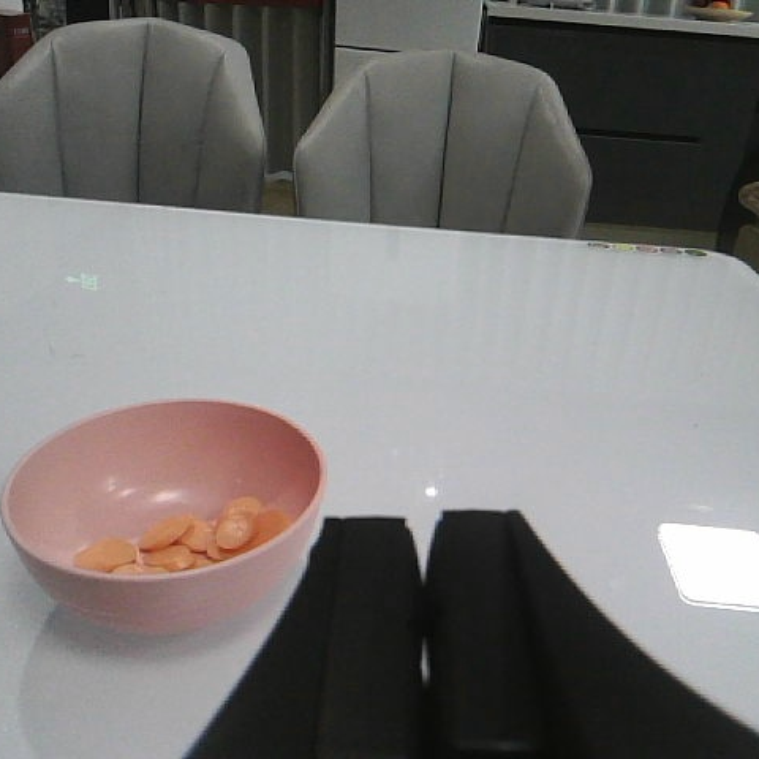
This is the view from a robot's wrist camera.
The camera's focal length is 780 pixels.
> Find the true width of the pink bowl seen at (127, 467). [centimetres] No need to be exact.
12cm, roughly.
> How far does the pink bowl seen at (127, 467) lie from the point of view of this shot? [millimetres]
384mm from the camera.
